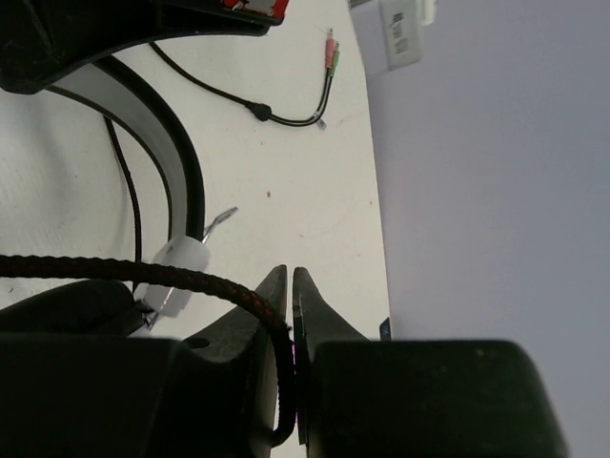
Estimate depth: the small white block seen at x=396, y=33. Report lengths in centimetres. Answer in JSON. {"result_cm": 12.9}
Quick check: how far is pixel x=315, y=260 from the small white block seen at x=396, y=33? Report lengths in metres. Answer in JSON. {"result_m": 0.368}
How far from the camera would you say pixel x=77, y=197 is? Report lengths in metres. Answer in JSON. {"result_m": 0.275}
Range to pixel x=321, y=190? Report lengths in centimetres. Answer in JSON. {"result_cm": 47.8}
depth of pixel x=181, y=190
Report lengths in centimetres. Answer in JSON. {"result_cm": 16.8}
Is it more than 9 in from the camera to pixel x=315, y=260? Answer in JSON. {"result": true}
